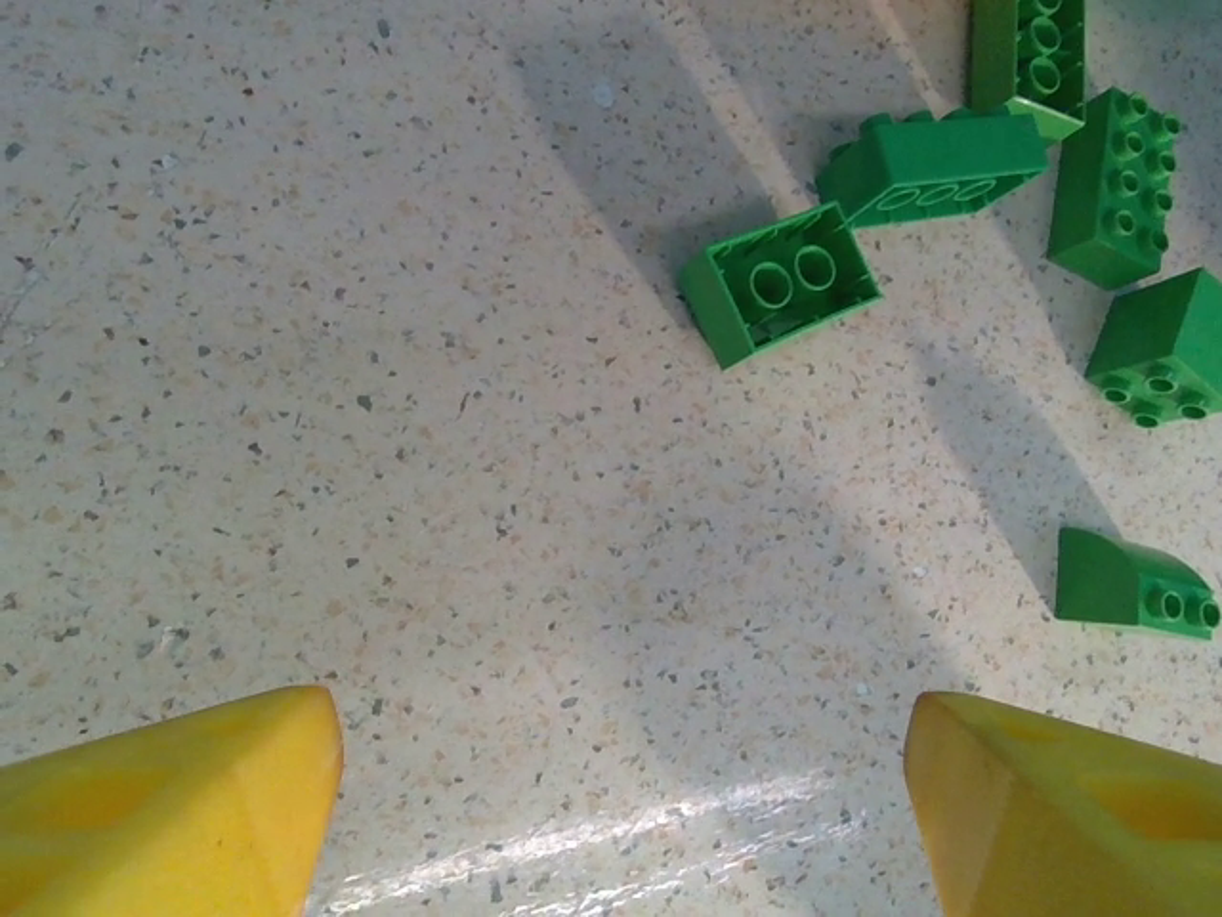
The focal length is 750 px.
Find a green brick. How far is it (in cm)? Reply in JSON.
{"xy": [1117, 163], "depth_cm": 26.0}
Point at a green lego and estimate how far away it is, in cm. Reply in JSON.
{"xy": [770, 285], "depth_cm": 21.2}
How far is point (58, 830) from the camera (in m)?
0.061
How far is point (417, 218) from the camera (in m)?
0.198
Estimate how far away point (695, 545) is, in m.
0.210
